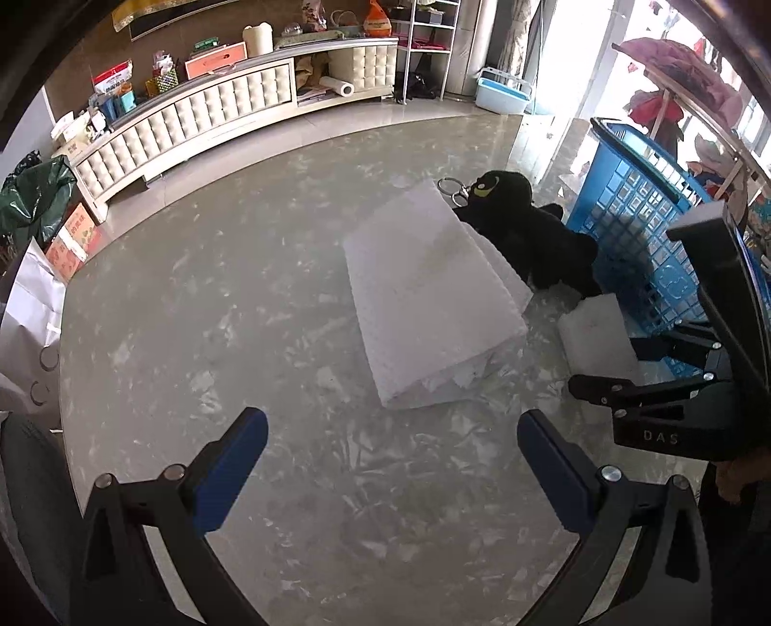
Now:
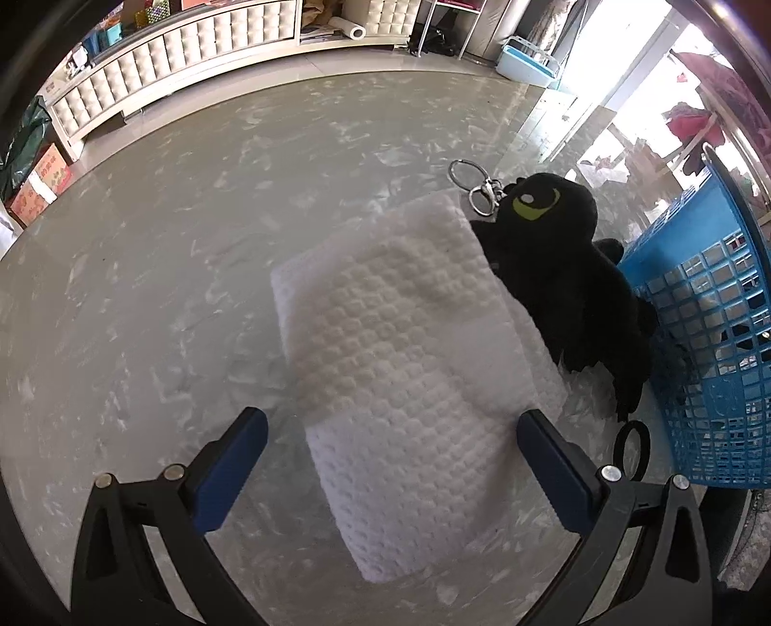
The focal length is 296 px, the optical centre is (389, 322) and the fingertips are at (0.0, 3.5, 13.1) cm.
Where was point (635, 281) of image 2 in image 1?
[576, 226]
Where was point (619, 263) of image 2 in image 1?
[562, 218]
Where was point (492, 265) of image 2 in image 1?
[463, 222]
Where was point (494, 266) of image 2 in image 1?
[465, 223]
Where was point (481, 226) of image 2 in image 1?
[458, 209]
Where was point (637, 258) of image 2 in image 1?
[574, 211]
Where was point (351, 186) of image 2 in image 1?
[363, 205]
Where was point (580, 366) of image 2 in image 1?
[547, 285]
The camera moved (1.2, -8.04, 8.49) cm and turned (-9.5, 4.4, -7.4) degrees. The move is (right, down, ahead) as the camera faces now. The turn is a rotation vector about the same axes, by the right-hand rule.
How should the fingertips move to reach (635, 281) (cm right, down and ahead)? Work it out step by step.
In image 1: (576, 226)
Lens distortion: too large to triangulate
Estimated depth ≈ 14.3 cm
Right of the camera ≈ 16.2 cm
Down from the camera ≈ -2.7 cm
Offset = (right, down, depth) - fingertips = (16.2, -2.7, 14.3) - (0.0, 3.5, 13.1) = (16.2, -6.2, 1.2) cm
Would closing now pinch that exact spot? no
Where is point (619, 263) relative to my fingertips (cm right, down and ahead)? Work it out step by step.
In image 1: (562, 218)
Lens distortion: too large to triangulate
Estimated depth ≈ 16.2 cm
Right of the camera ≈ 16.5 cm
Down from the camera ≈ -4.3 cm
Offset = (right, down, depth) - fingertips = (16.5, -4.3, 16.2) - (0.0, 3.5, 13.1) = (16.5, -7.8, 3.1) cm
Would closing now pinch that exact spot? no
